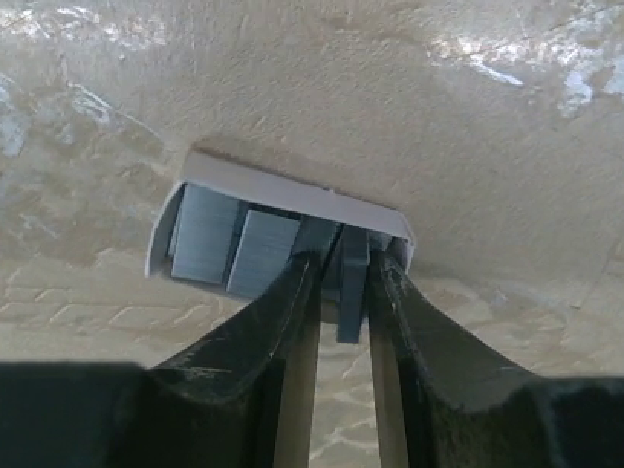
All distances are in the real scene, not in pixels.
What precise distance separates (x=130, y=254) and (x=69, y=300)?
0.083 ft

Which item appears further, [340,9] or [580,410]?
[340,9]

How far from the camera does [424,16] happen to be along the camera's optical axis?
121 millimetres

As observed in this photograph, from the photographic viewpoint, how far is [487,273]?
0.159 m

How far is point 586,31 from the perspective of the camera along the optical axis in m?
0.121

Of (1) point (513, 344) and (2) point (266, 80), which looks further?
(1) point (513, 344)

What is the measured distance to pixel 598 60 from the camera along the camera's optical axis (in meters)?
0.124

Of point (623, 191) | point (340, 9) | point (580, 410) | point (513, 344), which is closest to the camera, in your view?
point (580, 410)

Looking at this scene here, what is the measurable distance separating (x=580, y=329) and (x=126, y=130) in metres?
0.133

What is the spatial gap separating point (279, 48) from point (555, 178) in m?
0.072

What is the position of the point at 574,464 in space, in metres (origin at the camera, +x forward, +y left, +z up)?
(0.031, -0.013, -0.012)

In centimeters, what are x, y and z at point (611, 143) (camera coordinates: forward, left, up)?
(13.6, -7.0, 2.1)

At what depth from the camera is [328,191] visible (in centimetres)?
14.6

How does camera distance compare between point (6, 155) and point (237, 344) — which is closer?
point (237, 344)

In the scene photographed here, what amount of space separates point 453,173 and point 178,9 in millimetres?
72

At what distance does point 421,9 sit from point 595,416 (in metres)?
0.105

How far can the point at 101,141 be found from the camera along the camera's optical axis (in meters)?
0.142

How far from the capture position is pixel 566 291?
0.529 feet

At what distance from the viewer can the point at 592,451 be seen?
0.031 metres

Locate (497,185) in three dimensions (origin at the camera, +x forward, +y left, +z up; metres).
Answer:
(0.144, -0.045, 0.012)

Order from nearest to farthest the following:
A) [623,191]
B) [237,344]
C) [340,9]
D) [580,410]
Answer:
[580,410], [237,344], [340,9], [623,191]

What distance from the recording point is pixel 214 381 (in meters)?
0.074
